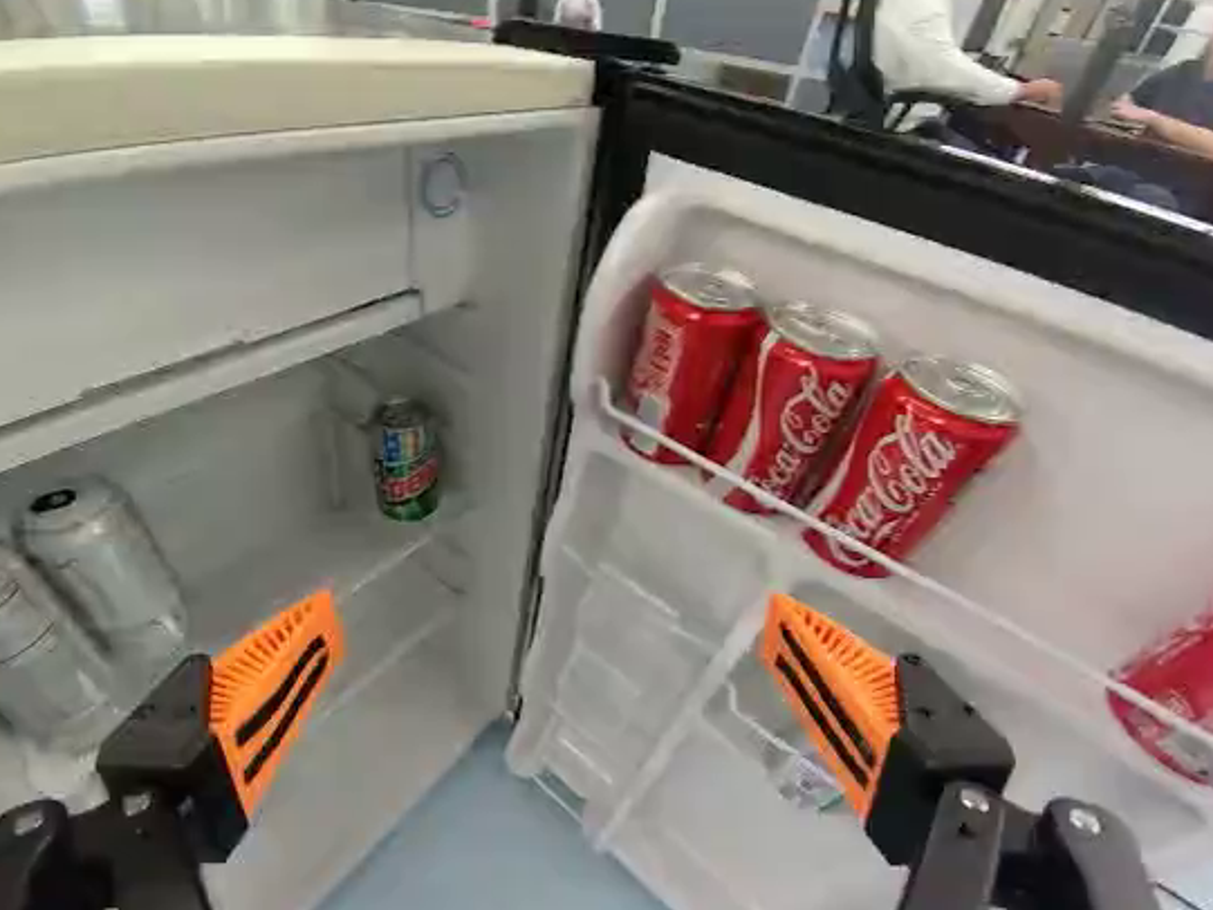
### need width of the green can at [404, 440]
5.8 centimetres.

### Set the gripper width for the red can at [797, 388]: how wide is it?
5.7 centimetres.

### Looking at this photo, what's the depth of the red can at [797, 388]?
24.8 centimetres.

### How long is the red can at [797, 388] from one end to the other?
9.0 centimetres.

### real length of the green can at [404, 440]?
12.3 centimetres.

